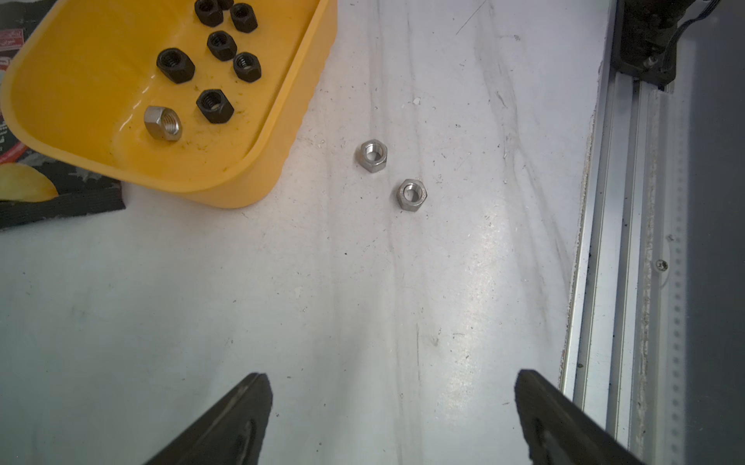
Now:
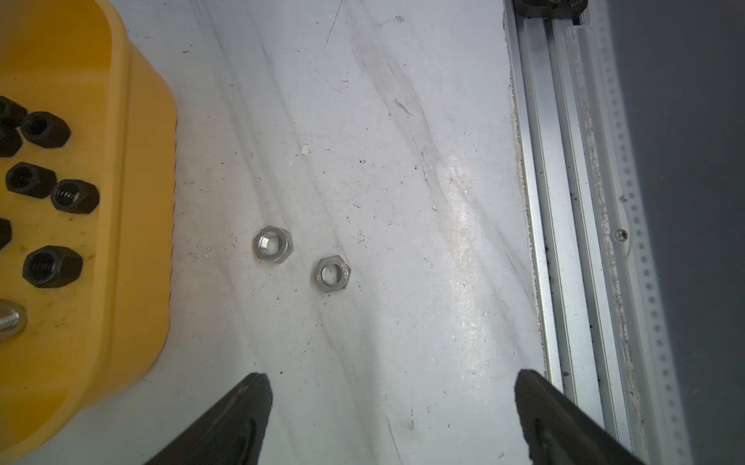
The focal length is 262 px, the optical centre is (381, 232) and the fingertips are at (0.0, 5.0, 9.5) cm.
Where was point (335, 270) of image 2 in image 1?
[413, 193]
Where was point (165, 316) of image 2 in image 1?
[277, 175]
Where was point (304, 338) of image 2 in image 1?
[371, 235]
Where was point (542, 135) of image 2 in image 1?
[609, 163]
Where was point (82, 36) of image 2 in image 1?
out of view
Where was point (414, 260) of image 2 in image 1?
[476, 214]
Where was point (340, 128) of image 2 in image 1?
[447, 96]
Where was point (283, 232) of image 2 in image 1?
[384, 148]
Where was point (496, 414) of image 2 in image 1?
[511, 366]
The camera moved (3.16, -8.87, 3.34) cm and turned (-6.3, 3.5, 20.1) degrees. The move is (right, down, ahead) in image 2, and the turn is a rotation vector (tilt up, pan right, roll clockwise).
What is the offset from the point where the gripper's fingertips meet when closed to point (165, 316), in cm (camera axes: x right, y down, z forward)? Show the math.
Match in image 1: (277, 175)
Lens distortion: small
With the camera's turn undone = (277, 175) rotated by (6.3, -3.5, -20.1) degrees = (236, 187)
Disparity in y = 187 - 316 = -129 px
Pixels from centre = 187 - 232 = -45 px
Depth = (focal length · move down - pixels from centre · move ahead) / disparity = (262 · (-8.87) - (-45) · 3.34) / (-129) = (-2323.94 - (-150.3)) / (-129) = -2173.64 / (-129) = 16.8 cm
Right of the camera ≈ -14.0 cm
Down from the camera ≈ 5.1 cm
Offset = (right, down, depth) - fingertips = (-14.0, 5.1, 16.8) - (0.0, 5.0, 9.5) = (-14.0, 0.1, 7.3) cm
If I closed now, would that point be between the fingertips? no
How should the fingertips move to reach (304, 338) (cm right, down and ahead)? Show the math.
Match in image 1: (371, 235)
Lens distortion: small
With the camera's turn undone = (371, 235) rotated by (6.3, -3.5, -20.1) degrees = (352, 213)
Disparity in y = 213 - 338 = -125 px
Pixels from centre = 213 - 232 = -19 px
Depth = (focal length · move down - pixels from centre · move ahead) / disparity = (262 · (-8.87) - (-19) · 3.34) / (-125) = (-2323.94 - (-63.46)) / (-125) = -2260.48 / (-125) = 18.1 cm
Right of the camera ≈ -5.4 cm
Down from the camera ≈ 6.9 cm
Offset = (right, down, depth) - fingertips = (-5.4, 6.9, 18.1) - (0.0, 5.0, 9.5) = (-5.4, 1.9, 8.6) cm
If I closed now, would that point be between the fingertips? no
